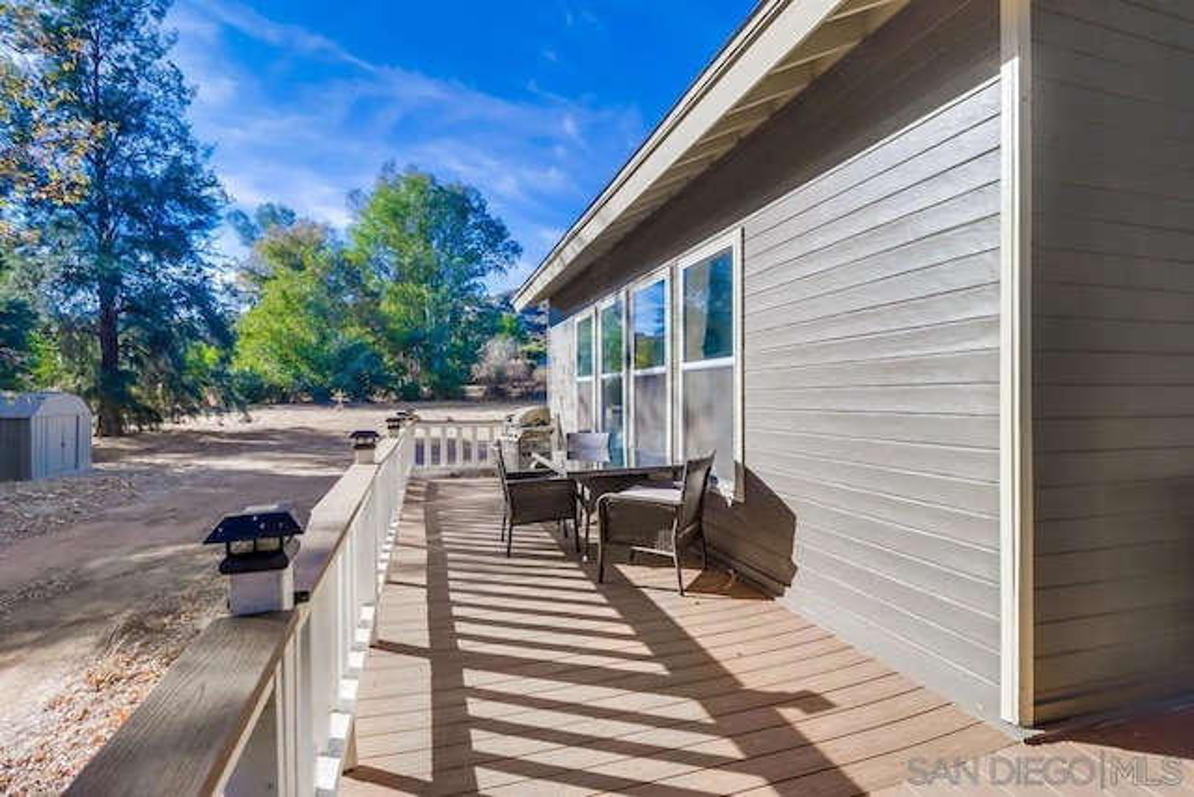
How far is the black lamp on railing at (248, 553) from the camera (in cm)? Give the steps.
Edges: (254, 505), (253, 615)
Real size: about 21.4 cm
Apparent size = sqrt((254 - 253)^2 + (615 - 505)^2) = 110 px
Focal length: about 570 px
Distance from the camera = focal length * real size / apparent size = 570 * 21.4 / 110 = 110.9 cm
